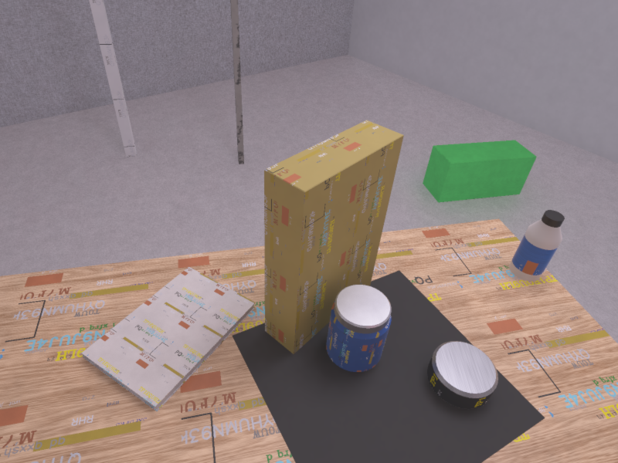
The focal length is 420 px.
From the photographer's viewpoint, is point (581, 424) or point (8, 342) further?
point (8, 342)

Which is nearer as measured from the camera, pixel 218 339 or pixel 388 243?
pixel 218 339

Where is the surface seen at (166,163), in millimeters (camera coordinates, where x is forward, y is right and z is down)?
(2732, -920, -436)

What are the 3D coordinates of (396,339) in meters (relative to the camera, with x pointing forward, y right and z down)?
(0.624, 0.129, 0.159)

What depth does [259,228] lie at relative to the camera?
7.489ft

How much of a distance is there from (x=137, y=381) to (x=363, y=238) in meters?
0.348

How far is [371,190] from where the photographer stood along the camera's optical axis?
0.534 m

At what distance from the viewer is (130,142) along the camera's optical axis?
2.709m

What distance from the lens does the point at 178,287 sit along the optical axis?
2.163ft

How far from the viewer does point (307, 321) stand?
573mm

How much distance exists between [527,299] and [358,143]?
1.392 ft

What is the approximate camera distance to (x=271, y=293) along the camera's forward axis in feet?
1.824

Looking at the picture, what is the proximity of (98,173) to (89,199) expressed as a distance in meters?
0.281

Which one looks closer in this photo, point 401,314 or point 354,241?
point 354,241

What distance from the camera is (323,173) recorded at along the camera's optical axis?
0.447 m

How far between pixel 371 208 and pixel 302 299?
0.149 meters

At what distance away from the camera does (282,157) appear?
2895 millimetres
